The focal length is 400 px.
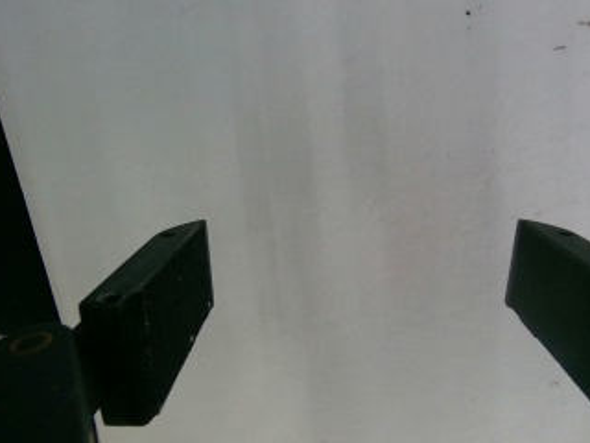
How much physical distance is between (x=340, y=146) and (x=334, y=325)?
3.08 inches

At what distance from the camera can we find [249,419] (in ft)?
0.612

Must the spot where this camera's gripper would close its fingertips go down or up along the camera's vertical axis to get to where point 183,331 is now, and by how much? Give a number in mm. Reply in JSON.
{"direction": "down", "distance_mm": 17}

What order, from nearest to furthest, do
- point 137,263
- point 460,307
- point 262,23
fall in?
point 137,263
point 262,23
point 460,307

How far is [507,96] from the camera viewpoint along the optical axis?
0.159 metres

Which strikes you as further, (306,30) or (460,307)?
(460,307)

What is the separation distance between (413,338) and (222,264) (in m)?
0.092

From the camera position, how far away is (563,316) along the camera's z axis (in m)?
0.076

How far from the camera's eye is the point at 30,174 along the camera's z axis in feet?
0.546

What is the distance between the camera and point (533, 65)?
6.15 inches

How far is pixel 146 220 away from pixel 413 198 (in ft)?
0.366

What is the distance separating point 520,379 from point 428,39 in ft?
0.524

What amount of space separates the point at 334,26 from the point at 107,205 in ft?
0.379

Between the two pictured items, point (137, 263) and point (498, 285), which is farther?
point (498, 285)

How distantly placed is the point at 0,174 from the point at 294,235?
121 mm

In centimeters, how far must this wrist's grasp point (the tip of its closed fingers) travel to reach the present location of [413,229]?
6.7

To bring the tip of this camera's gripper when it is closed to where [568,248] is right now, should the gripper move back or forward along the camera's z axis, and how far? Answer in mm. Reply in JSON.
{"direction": "back", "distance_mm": 35}

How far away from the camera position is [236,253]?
0.172m

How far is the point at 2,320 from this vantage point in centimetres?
18.3

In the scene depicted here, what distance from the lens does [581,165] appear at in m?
0.164

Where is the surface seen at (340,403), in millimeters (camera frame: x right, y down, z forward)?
(21, 85, 185)

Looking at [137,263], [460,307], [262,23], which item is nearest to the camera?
[137,263]

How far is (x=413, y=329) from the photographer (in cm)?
17.8

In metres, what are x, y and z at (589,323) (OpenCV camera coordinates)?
(0.054, 0.019, 0.069)

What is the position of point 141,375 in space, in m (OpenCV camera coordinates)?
(-0.026, 0.026, 0.071)

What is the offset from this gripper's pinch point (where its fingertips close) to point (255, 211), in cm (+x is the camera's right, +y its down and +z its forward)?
(-3.3, -1.1, 5.7)

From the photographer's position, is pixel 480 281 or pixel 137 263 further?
pixel 480 281
